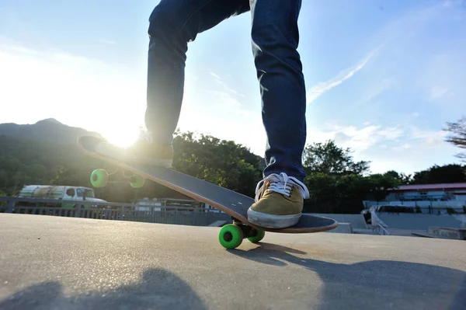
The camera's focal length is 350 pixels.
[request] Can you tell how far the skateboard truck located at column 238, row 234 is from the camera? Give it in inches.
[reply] 32.8
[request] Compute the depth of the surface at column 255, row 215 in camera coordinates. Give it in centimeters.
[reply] 74.6
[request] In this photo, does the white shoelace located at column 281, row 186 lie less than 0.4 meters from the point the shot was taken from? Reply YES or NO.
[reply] NO.
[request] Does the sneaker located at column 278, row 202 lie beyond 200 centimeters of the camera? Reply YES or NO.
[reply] NO.
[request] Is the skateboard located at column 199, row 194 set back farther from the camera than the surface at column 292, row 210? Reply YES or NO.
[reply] YES.
